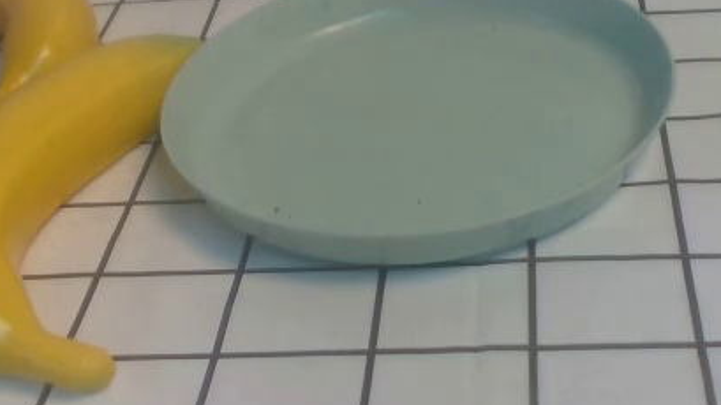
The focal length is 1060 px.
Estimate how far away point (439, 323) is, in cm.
32.5
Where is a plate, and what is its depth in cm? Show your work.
Position in the image: (420, 113)
Edge pixels: (163, 114), (665, 114)
Size in the image = 665 − 163 = 502 px
Physical size ≈ 17.9 cm
Depth = focal length × physical size / size in the image = 1060 × 17.9 / 502 = 37.8 cm
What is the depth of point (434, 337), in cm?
32.1
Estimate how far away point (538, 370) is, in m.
0.31
